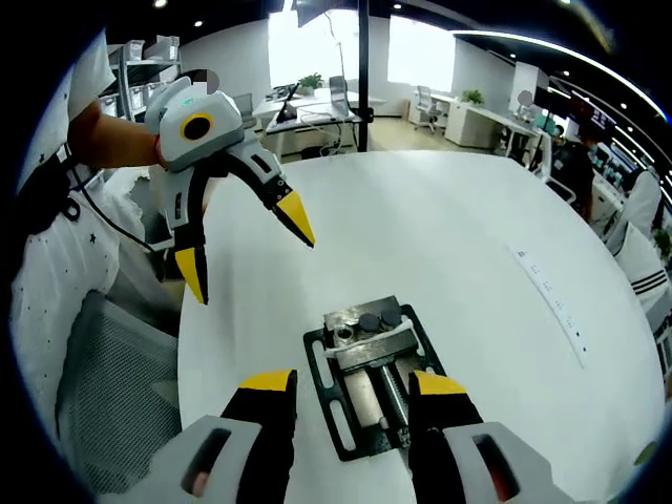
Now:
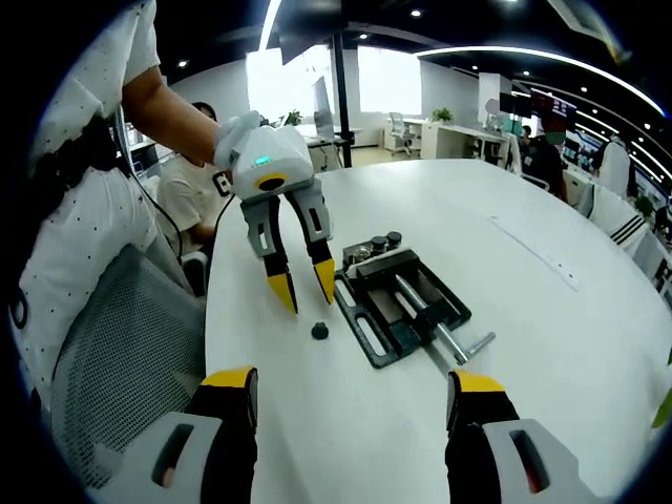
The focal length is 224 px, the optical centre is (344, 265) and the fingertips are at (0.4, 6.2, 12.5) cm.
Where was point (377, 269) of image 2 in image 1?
[360, 361]
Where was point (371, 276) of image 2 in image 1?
[351, 369]
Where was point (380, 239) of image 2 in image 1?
[371, 322]
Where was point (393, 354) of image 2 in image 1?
[362, 452]
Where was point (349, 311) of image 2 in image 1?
[322, 388]
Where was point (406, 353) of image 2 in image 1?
[378, 452]
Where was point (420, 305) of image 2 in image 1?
[401, 413]
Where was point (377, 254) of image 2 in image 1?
[364, 338]
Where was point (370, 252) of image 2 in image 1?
[354, 333]
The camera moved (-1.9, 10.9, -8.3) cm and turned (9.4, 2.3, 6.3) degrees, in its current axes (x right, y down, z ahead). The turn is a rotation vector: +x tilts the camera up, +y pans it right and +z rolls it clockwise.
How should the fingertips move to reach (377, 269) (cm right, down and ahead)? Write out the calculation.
Match in image 1: (360, 361)
Lens distortion: small
Corrected for the turn = (360, 361) rotated by (-9.4, -2.3, -6.3) degrees = (365, 406)
Disparity in y = 406 - 269 = 137 px
Pixels from centre = 406 - 265 = 141 px
Depth = (focal length × move down - pixels from centre × move ahead) / disparity = (224 × 10.9 - 141 × (-8.3)) / 137 = (2441.6 - (-1170.3)) / 137 = 3611.9 / 137 = 26.4 cm
Right of the camera = (x - centre x) × depth / focal length = (377 - 344) × 26.4 / 224 = 3.9 cm
Down from the camera = (y - centre y) × depth / focal length = (269 - 265) × 26.4 / 224 = 0.5 cm
From the fingertips = (right, down, depth) - fingertips = (3.9, 0.5, 26.4) - (0.4, 6.2, 12.5) = (3.5, -5.7, 13.9) cm
Between the fingers? no
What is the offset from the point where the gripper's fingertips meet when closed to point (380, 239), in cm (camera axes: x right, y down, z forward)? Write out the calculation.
Match in image 1: (371, 322)
Lens distortion: small
Corrected for the turn = (371, 322) rotated by (-9.4, -2.3, -6.3) degrees = (372, 360)
Disparity in y = 360 - 239 = 121 px
Pixels from centre = 360 - 265 = 95 px
Depth = (focal length × move down - pixels from centre × move ahead) / disparity = (224 × 10.9 - 95 × (-8.3)) / 121 = (2441.6 - (-788.5)) / 121 = 3230.1 / 121 = 26.7 cm
Right of the camera = (x - centre x) × depth / focal length = (380 - 344) × 26.7 / 224 = 4.3 cm
Down from the camera = (y - centre y) × depth / focal length = (239 - 265) × 26.7 / 224 = -3.1 cm
From the fingertips = (right, down, depth) - fingertips = (4.3, -3.1, 26.7) - (0.4, 6.2, 12.5) = (3.9, -9.3, 14.2) cm
Between the fingers? no
